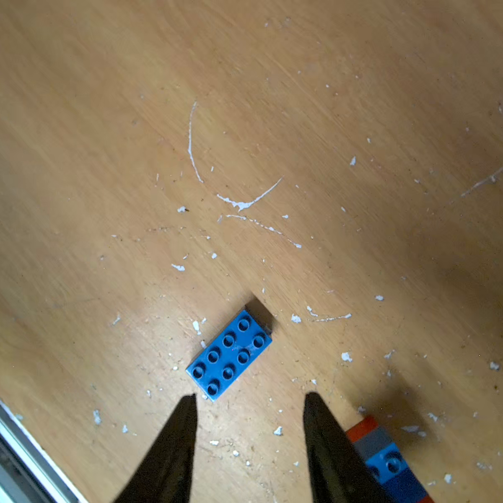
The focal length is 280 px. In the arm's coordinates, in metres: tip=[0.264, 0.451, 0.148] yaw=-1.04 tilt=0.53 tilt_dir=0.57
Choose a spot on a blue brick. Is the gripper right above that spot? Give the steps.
Blue brick: at (236, 348)
Spot straight below the gripper: (247, 332)
Error right in the image ≈ -0.009 m
Error up in the image ≈ -0.012 m
Image right, in the arm's axes = (cos(yaw), sin(yaw)) = (cos(-1.04), sin(-1.04)) = (0.506, -0.862)
Image up, in the arm's axes = (-sin(yaw), cos(yaw)) = (0.862, 0.506)
Move = error right × image right + error up × image up = -0.009 × (0.506, -0.862) + (-0.012) × (0.862, 0.506) = (-0.015, 0.002) m
Target = tip + move = (0.264, 0.451) + (-0.015, 0.002) = (0.249, 0.453) m
Distance to move = √((-0.015)² + 0.002²) = 0.015 m
Lined up (within 0.02 m)? 0.015 < 0.02, so yes
